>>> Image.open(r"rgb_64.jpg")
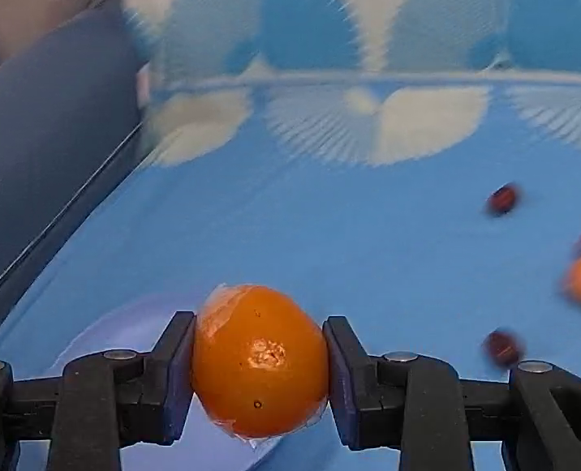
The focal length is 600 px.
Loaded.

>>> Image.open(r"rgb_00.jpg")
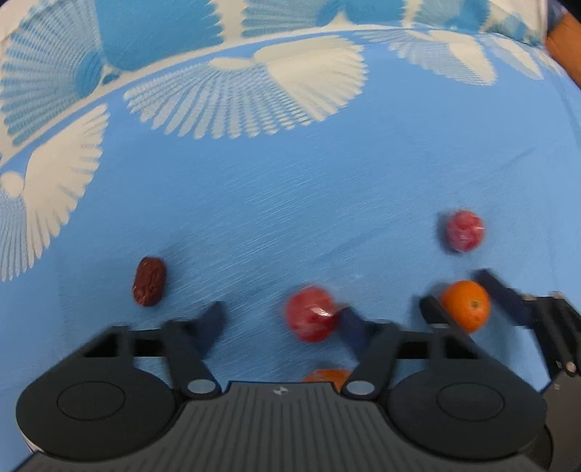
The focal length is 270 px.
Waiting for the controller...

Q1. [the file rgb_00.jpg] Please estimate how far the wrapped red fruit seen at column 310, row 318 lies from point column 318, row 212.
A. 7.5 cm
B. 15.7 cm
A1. A

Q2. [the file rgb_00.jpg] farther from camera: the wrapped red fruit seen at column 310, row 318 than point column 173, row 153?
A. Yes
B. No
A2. B

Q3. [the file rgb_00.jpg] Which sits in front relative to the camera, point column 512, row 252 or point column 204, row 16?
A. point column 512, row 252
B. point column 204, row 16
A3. A

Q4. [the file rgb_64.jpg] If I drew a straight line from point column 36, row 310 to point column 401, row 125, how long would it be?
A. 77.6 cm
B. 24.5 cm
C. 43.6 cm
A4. C

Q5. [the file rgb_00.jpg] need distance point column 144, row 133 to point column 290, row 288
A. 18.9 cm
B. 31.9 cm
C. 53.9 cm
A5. A

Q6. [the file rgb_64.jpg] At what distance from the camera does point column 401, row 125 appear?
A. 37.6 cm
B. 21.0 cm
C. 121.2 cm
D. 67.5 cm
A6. D

